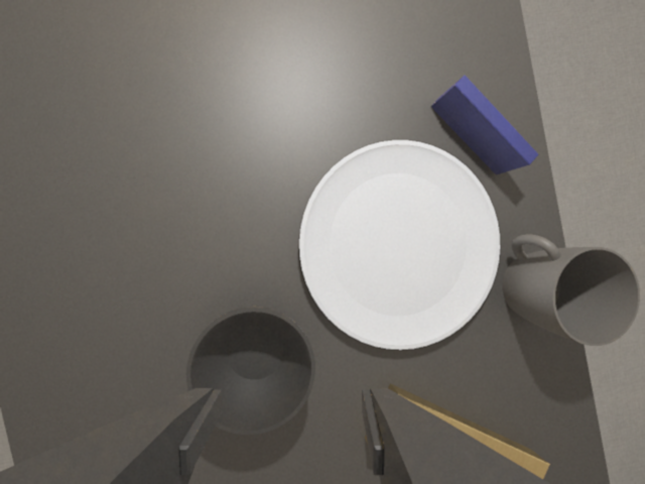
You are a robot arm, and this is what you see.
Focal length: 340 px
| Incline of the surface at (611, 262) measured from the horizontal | 89 degrees |
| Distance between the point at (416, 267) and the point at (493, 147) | 5.9 inches |
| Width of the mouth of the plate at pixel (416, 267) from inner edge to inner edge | 8.4 inches |
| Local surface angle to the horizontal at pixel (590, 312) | 84 degrees |
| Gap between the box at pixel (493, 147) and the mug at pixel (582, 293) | 2.7 inches |
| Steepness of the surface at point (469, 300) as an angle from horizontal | 25 degrees |
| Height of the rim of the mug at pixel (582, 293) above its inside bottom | 3.2 inches |
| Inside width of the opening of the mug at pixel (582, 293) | 3.5 inches |
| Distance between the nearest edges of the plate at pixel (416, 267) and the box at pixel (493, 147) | 1.1 inches |
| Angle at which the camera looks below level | 82 degrees |
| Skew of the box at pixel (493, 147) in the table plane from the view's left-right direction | 43 degrees |
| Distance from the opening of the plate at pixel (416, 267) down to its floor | 0.5 inches |
